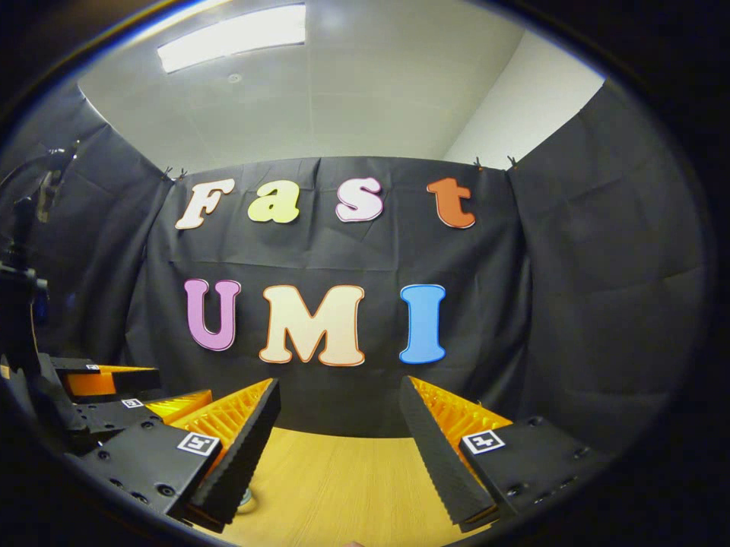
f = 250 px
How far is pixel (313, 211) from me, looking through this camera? It's 43.0 in away.
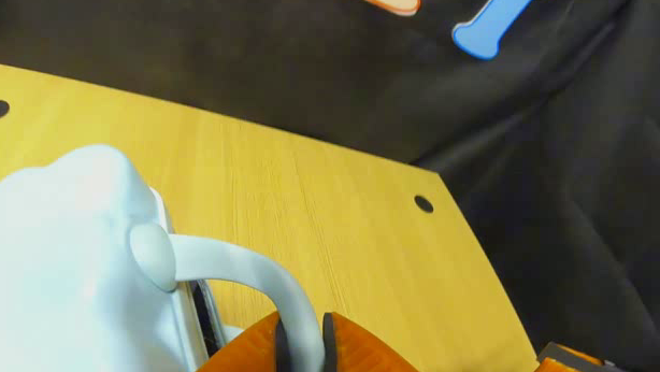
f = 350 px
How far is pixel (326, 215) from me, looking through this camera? It's 21.5 in away.
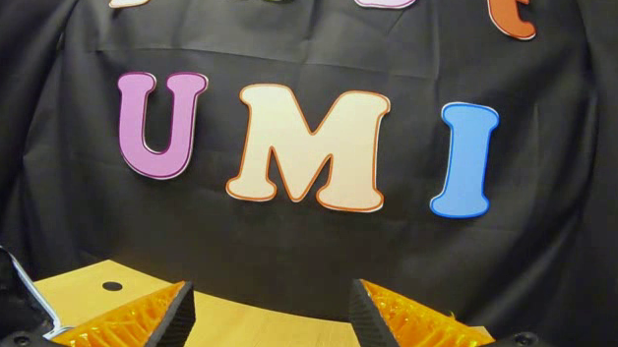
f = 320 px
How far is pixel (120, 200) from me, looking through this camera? It's 33.9 in away.
